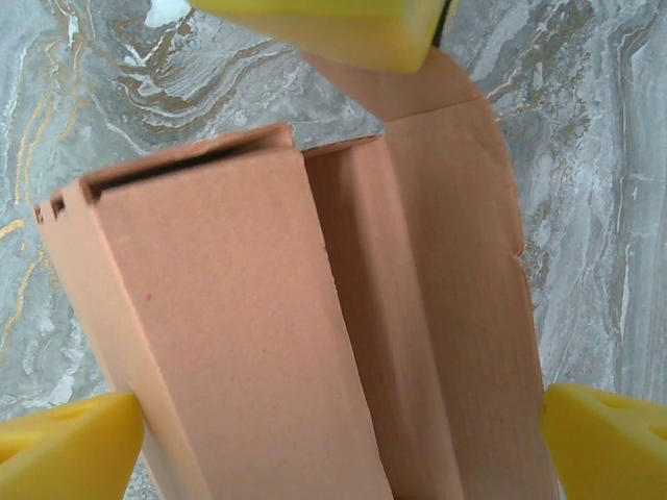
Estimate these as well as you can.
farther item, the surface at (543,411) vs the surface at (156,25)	the surface at (156,25)
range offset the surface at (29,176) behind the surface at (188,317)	8 centimeters
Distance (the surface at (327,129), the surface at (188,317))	14 centimeters
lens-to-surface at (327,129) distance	20 centimeters
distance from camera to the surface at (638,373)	30 centimeters
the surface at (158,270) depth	7 centimeters
